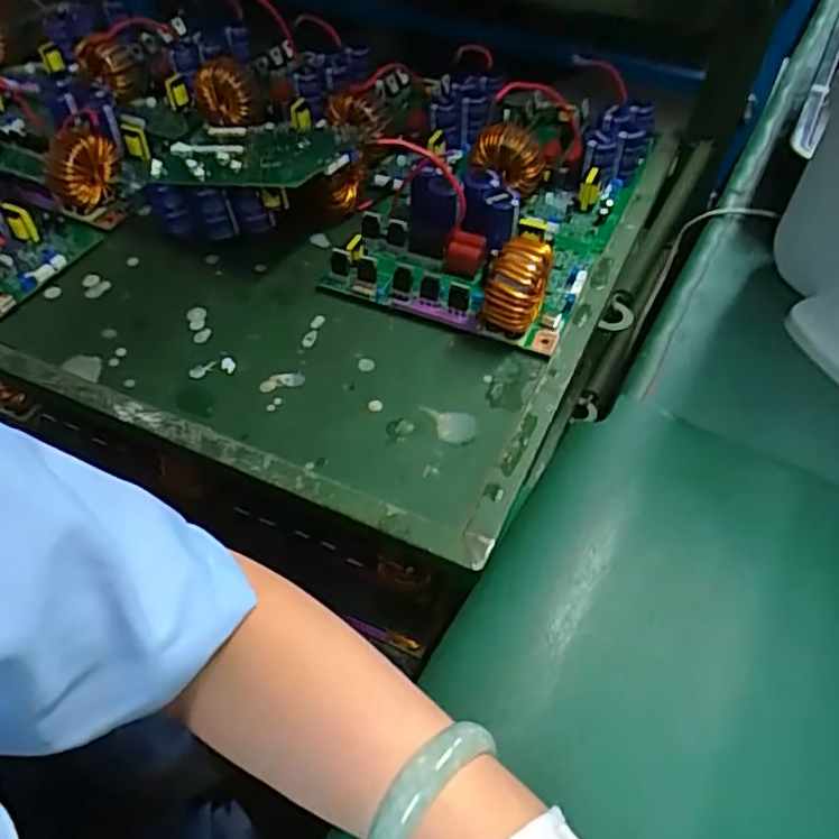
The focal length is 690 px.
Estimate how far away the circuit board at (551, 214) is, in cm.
59.7
